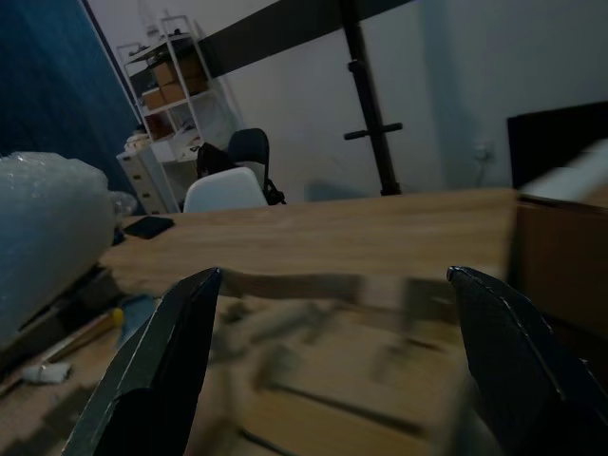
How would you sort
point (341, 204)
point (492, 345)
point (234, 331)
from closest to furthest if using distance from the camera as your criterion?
point (492, 345)
point (234, 331)
point (341, 204)

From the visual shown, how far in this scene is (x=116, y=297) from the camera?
0.642 meters

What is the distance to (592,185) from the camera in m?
0.259

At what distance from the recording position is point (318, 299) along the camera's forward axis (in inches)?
15.22

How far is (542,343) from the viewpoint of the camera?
7.3cm

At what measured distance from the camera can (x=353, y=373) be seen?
0.293 m

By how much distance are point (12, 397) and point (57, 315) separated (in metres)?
0.129

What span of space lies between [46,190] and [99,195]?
0.046 metres

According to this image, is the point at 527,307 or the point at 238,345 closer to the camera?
the point at 527,307

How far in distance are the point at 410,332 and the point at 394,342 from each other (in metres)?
0.017

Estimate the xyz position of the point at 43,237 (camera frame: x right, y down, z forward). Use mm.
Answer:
(-123, 7, 179)

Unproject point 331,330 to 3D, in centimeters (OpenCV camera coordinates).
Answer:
(2.3, 9.6, 34.8)

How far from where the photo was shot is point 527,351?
7.3 cm

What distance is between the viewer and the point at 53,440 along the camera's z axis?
1.166 ft

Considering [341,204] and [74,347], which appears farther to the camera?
[341,204]

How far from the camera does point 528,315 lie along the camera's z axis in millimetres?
80

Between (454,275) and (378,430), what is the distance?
17.9 cm

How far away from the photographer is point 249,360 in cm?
34.1

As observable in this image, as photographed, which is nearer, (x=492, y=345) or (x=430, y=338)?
(x=492, y=345)

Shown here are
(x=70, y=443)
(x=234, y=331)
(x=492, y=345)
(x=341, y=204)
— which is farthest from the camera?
(x=341, y=204)

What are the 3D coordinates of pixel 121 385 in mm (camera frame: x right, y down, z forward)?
(-32, 28, 65)

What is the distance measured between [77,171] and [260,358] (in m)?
0.212

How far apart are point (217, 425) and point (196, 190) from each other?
36.54 inches
